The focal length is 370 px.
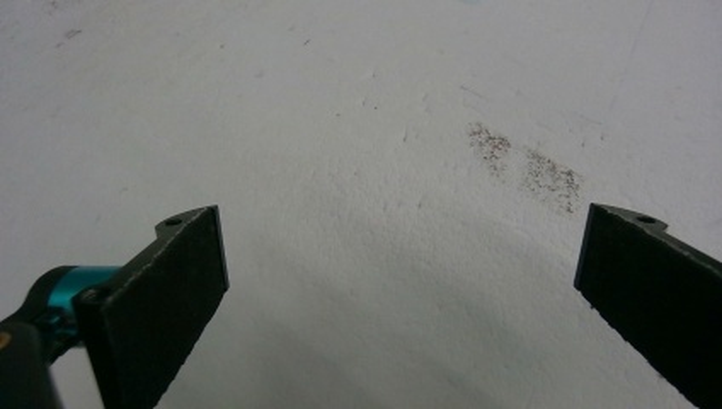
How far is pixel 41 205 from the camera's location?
0.480 ft

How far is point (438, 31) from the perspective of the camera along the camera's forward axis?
19.8 centimetres

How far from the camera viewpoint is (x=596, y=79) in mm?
179

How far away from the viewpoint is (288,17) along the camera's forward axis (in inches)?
8.04

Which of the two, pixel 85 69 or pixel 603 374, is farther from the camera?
pixel 85 69

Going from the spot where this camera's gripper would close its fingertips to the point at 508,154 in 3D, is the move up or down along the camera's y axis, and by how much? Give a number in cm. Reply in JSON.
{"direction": "up", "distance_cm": 2.8}

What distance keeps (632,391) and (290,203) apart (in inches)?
5.15

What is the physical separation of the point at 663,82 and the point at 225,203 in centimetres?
21.1

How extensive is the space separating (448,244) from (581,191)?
0.060 m

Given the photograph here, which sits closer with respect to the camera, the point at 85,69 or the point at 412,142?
the point at 412,142

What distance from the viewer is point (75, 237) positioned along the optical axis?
13.9cm

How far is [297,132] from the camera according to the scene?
0.539 feet

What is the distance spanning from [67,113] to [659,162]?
0.264 meters

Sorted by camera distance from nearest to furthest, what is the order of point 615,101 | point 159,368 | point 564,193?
1. point 159,368
2. point 564,193
3. point 615,101

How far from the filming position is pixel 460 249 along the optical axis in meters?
0.137

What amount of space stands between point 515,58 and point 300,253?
145 millimetres

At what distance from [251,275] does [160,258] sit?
0.211 feet

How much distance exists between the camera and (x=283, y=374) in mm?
117

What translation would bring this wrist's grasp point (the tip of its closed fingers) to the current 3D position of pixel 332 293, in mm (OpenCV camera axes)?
(-19, 25, 17)

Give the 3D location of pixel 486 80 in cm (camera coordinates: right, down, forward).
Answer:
(6.1, -6.0, 17.9)

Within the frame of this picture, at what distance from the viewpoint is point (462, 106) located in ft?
0.562

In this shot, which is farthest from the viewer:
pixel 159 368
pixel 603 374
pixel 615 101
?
pixel 615 101

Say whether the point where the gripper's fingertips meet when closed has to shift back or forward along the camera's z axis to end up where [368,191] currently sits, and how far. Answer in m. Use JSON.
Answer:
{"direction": "forward", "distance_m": 0.037}

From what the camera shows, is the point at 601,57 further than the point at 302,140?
Yes

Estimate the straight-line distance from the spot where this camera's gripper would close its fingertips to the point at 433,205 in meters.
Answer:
0.039

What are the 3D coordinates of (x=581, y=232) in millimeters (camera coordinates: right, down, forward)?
(83, 11, 139)

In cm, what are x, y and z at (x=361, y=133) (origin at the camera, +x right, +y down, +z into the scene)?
(0.1, -3.1, 16.4)
